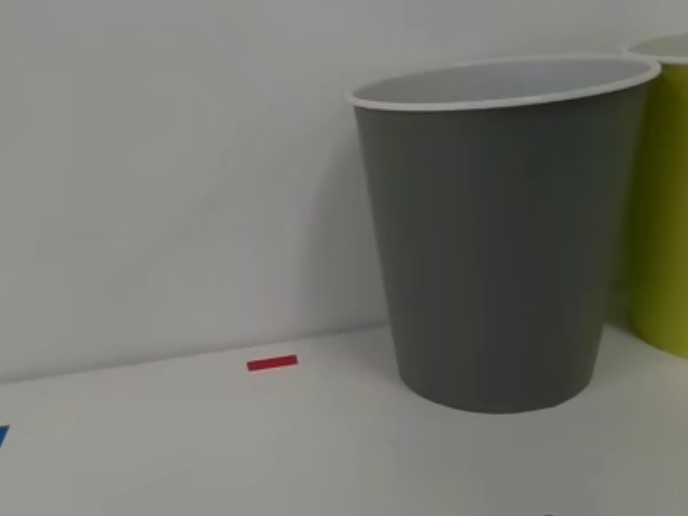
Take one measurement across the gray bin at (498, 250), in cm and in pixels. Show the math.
Real size ≈ 27.6 cm
Opposite edges: (502, 62), (543, 407)
Size in the image = √((543 − 502)² + (407 − 62)²) = 347 px
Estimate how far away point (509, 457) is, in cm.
47.3
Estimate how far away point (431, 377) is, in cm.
53.6
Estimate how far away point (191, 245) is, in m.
0.628
